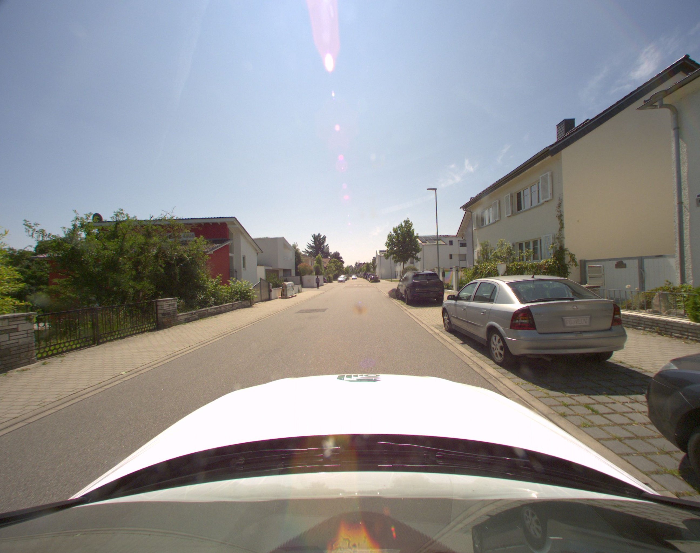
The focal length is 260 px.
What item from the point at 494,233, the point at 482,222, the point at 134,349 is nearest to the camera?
the point at 134,349

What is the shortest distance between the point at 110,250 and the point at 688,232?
1814cm

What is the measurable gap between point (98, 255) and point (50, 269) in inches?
44.9

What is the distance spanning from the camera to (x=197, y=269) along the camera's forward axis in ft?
36.7

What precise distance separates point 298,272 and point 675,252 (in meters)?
41.7

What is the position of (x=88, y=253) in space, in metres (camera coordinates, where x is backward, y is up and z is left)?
(-8.56, 0.68, 8.70)

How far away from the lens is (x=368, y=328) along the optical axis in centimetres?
767

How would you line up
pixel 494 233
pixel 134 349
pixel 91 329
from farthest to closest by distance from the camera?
pixel 494 233 → pixel 91 329 → pixel 134 349

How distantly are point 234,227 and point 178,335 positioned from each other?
15873 mm

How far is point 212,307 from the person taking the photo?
450 inches

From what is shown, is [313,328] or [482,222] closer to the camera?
[313,328]

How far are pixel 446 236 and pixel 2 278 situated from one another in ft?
206

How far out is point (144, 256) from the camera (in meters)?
10.6

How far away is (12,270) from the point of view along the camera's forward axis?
4.60 meters

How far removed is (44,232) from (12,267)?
11.5ft

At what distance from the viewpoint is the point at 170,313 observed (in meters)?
8.74

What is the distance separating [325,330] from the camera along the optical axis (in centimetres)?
746

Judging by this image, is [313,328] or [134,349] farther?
[313,328]

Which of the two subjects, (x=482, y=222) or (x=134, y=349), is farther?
(x=482, y=222)

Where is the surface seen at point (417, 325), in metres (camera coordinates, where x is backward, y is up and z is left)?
(-8.03, -1.52, -1.92)

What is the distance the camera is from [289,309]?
44.6 feet

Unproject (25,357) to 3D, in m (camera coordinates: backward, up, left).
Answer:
(-4.92, -1.54, 6.19)

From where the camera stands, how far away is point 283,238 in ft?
122
